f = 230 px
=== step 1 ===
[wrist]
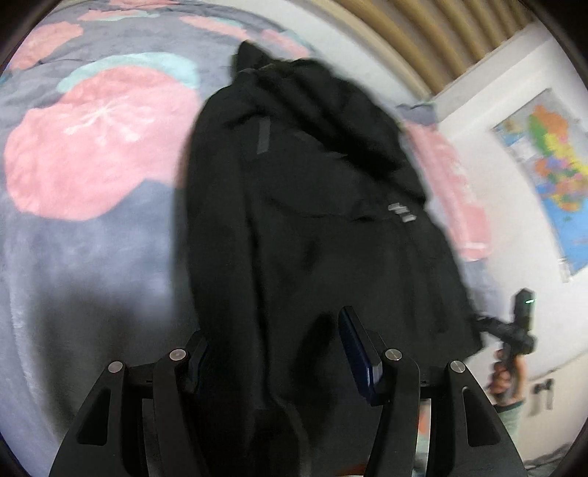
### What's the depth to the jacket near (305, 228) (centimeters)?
16.9

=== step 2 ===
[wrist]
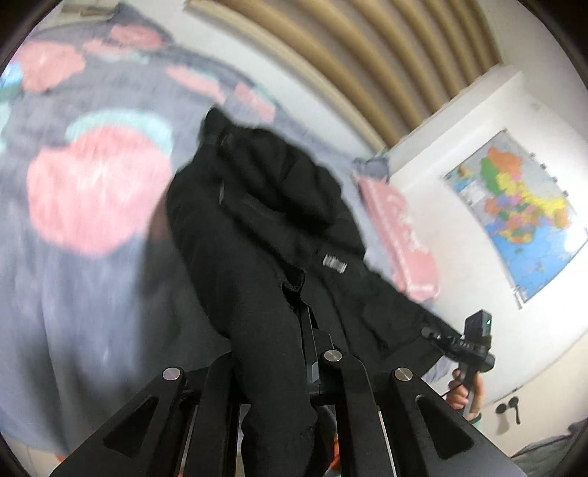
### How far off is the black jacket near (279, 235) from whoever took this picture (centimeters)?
34.7

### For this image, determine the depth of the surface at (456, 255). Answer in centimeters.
97.7

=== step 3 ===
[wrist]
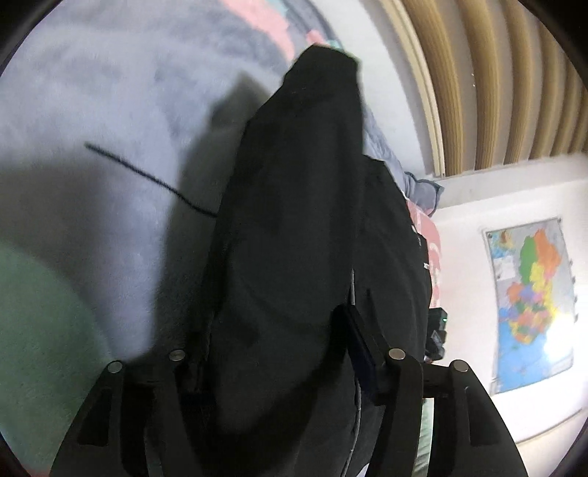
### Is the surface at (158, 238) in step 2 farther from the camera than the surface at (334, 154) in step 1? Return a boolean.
False

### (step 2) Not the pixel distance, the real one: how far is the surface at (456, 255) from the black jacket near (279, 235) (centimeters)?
109.9

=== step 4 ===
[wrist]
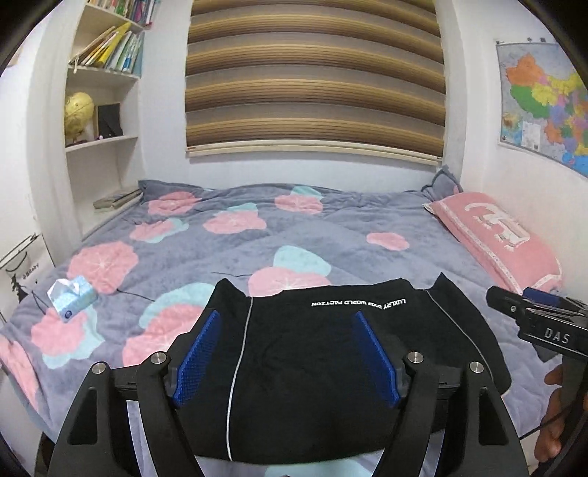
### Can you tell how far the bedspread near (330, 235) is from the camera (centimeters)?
77.1

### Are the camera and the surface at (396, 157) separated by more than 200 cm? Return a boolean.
False

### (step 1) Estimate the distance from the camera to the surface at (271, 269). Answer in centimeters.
13.6

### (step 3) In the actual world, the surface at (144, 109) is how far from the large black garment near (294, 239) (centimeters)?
10.1

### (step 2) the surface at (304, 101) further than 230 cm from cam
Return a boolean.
False

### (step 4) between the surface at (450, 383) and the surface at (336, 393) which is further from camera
surface at (336, 393)

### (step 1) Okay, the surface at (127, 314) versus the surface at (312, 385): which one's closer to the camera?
surface at (127, 314)

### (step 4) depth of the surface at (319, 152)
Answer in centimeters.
104.0

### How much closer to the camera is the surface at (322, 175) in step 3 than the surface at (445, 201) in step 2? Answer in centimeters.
97.9

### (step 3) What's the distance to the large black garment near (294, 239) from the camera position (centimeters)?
9.8

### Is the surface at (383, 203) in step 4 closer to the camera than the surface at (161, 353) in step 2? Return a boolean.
False

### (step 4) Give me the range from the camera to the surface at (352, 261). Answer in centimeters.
63.9

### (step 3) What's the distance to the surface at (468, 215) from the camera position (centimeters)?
93.4

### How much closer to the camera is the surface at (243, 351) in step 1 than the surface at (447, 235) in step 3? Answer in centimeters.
93.4

